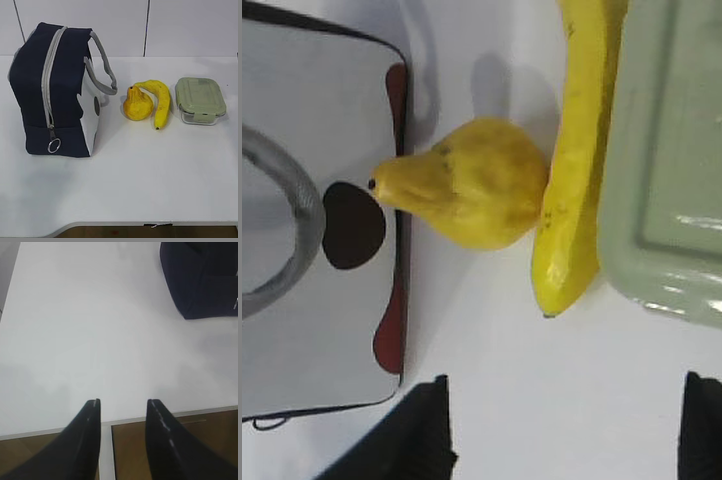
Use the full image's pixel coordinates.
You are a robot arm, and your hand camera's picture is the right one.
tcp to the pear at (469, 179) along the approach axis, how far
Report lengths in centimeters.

21.1 centimeters

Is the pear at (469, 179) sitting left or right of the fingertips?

Left

